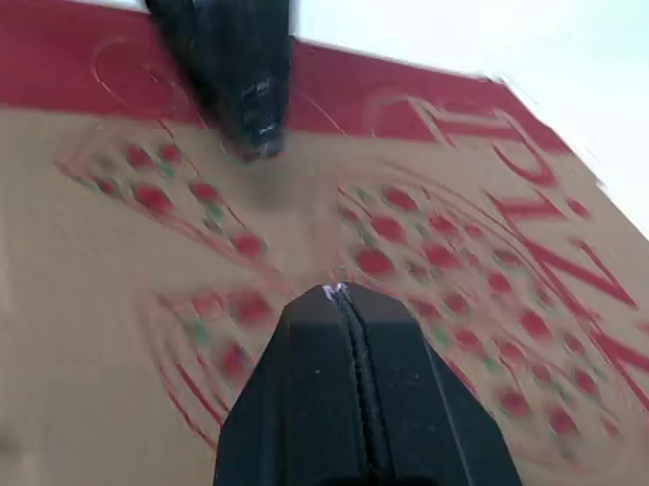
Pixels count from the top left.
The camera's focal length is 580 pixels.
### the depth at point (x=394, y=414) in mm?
Somewhere near 63 millimeters.

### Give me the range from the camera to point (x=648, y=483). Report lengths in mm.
About 134 millimeters from the camera.

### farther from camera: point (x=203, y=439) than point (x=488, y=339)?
No.

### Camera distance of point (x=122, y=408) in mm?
That's 92 millimeters.

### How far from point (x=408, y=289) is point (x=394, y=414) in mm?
The distance is about 81 millimeters.

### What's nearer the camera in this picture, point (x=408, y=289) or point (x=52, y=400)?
That would be point (x=52, y=400).

